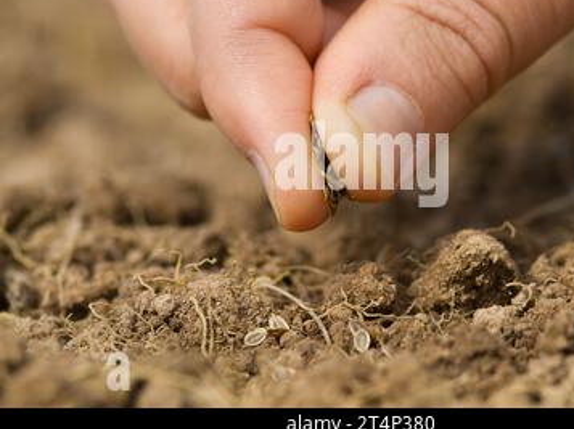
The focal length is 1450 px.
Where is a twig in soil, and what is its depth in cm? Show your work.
Location: (68, 253)
Endpoints: (58, 304), (77, 209)
Size in pixels = √((77 − 58)² + (304 − 209)²) = 97 px
Real size ≈ 1.7 cm
Depth = focal length × real size ÷ size in pixels = 1450 × 1.7 ÷ 97 = 25.4 cm
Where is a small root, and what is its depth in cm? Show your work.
Location: (298, 302)
Endpoints: (259, 278), (330, 336)
Size in pixels = √((330 − 259)² + (336 − 278)²) = 92 px
Real size ≈ 1.4 cm
Depth = focal length × real size ÷ size in pixels = 1450 × 1.4 ÷ 92 = 22.1 cm
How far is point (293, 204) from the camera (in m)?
0.209
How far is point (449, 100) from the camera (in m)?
0.220
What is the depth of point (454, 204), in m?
0.277
